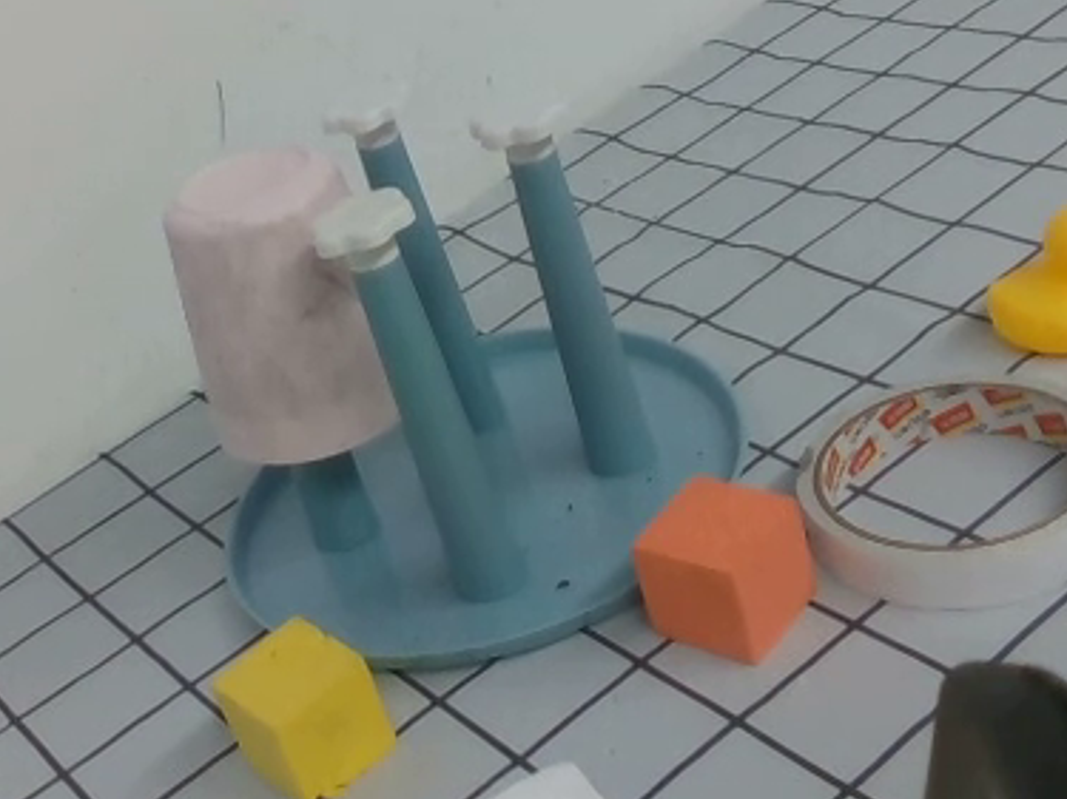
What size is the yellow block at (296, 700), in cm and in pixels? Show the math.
Physical size: about 4.8 cm
Opposite edges: (251, 650), (361, 773)
Apparent size = sqrt((361 - 251)^2 + (773 - 650)^2) = 165 px
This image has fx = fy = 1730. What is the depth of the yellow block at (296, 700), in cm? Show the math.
Depth = focal length * physical size / apparent size = 1730 * 4.8 / 165 = 50.3 cm
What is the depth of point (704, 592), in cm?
49.7
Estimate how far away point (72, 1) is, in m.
0.695
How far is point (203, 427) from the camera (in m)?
0.749
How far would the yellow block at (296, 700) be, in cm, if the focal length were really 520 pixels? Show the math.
Depth = focal length * physical size / apparent size = 520 * 4.8 / 165 = 15.1 cm
